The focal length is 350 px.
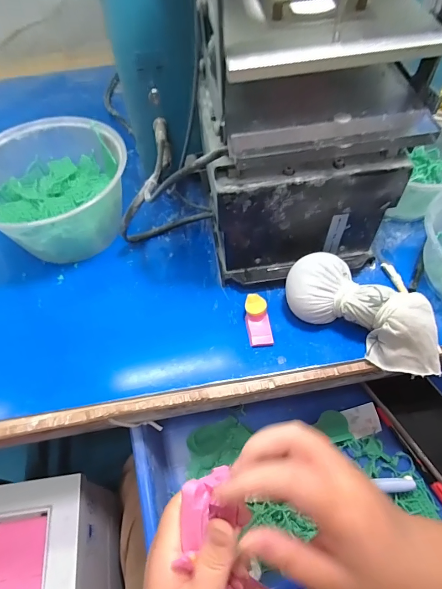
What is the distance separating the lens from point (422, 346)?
0.28m

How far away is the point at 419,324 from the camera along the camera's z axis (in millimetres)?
281

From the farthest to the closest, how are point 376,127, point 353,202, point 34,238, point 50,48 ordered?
1. point 50,48
2. point 34,238
3. point 353,202
4. point 376,127

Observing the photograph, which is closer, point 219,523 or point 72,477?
point 219,523

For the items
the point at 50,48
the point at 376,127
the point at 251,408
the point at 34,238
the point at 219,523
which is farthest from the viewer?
the point at 50,48

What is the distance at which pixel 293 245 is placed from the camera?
35.1 centimetres

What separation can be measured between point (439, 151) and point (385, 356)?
271 millimetres

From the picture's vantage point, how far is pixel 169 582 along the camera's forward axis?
0.554ft

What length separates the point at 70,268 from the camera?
40.1 cm

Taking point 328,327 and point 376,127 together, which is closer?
point 376,127

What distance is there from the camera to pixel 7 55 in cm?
68.7

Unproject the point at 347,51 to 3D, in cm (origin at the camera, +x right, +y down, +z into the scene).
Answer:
(7.5, -13.5, 23.6)

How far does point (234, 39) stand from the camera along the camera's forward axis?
9.85 inches

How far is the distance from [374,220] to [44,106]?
21.20 inches

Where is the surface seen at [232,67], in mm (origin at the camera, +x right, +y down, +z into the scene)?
(8, -125, 233)

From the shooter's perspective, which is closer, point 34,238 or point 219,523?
point 219,523

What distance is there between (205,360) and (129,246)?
170 millimetres

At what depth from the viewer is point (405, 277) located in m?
0.36

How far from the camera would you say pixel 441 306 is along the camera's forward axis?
342mm

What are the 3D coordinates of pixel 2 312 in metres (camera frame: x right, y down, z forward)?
(-0.225, 0.025, 0.363)

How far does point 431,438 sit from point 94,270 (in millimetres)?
451

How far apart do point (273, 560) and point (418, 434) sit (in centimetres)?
34.8

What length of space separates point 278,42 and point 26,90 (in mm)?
539
